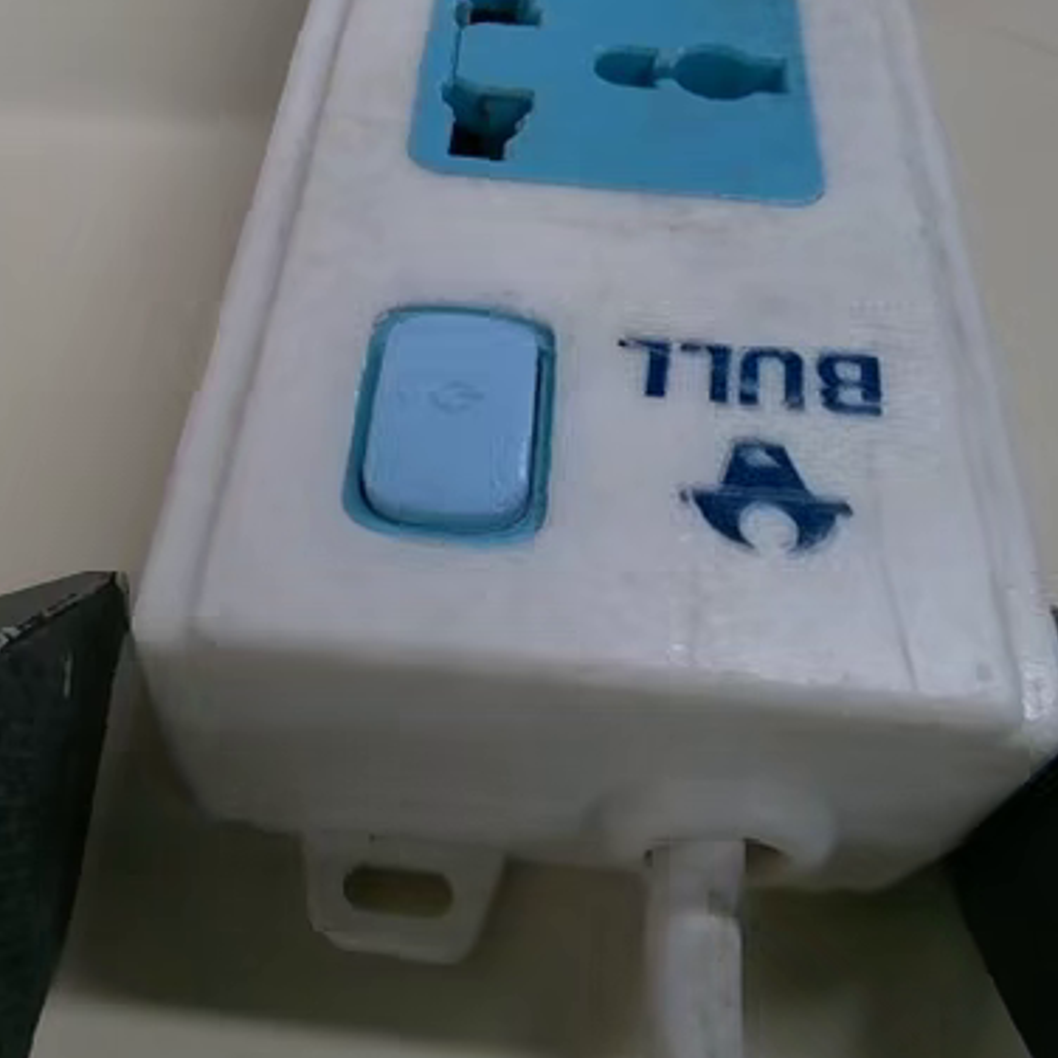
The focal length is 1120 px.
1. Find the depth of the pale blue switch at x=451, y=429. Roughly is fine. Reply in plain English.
The range from the camera to the pale blue switch at x=451, y=429 is 8 centimetres.
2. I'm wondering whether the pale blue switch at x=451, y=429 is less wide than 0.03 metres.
yes
